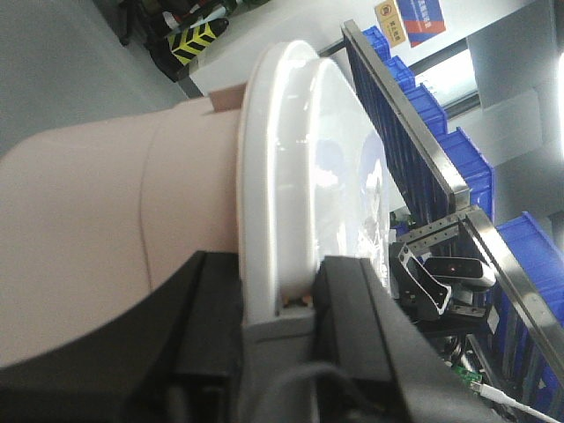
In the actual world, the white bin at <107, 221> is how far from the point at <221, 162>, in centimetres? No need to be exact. 4 cm
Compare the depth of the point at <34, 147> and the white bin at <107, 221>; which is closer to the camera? the white bin at <107, 221>
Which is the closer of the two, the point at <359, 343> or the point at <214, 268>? the point at <359, 343>
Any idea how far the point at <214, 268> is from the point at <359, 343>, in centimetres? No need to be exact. 4 cm
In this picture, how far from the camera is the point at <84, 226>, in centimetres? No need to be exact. 14 cm
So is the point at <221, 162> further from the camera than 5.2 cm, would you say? yes
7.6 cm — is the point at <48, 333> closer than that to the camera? no
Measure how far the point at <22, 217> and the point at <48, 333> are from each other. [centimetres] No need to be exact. 4 cm
